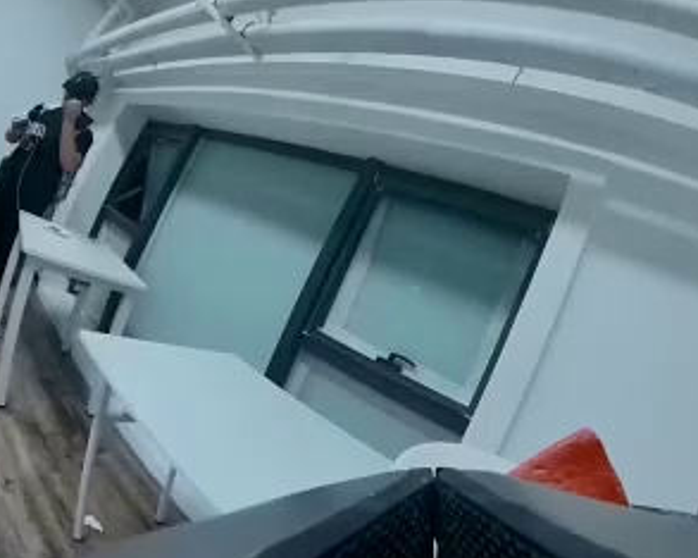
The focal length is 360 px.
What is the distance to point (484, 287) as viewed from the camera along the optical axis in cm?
132.8

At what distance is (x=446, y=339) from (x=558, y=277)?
556 millimetres

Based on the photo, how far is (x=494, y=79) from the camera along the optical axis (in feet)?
3.497

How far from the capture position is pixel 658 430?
0.702 m

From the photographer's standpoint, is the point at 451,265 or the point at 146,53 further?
the point at 146,53

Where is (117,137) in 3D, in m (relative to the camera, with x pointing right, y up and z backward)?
(-2.023, 1.201, -2.871)

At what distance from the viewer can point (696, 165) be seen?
787mm

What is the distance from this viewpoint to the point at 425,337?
140.6 centimetres

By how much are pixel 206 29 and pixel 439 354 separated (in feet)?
6.534

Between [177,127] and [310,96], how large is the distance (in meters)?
1.647

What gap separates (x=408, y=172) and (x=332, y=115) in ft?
1.381

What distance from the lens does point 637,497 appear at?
2.243ft

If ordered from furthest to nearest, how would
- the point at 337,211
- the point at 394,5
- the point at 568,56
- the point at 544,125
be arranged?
the point at 337,211, the point at 394,5, the point at 544,125, the point at 568,56

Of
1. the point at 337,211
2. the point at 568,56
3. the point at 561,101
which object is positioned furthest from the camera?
the point at 337,211

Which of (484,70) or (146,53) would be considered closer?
(484,70)

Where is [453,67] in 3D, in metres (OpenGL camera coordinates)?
(0.348, 0.767, -1.152)

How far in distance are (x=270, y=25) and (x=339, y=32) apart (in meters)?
0.411

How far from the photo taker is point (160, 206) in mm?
2529

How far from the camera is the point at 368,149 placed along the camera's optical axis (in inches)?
62.68

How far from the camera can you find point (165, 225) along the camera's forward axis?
2.518 metres

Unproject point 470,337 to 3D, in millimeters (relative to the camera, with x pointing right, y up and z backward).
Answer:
(462, -227, -1312)

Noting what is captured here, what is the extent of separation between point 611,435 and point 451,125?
45.51 inches

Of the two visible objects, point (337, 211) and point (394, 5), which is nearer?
point (394, 5)
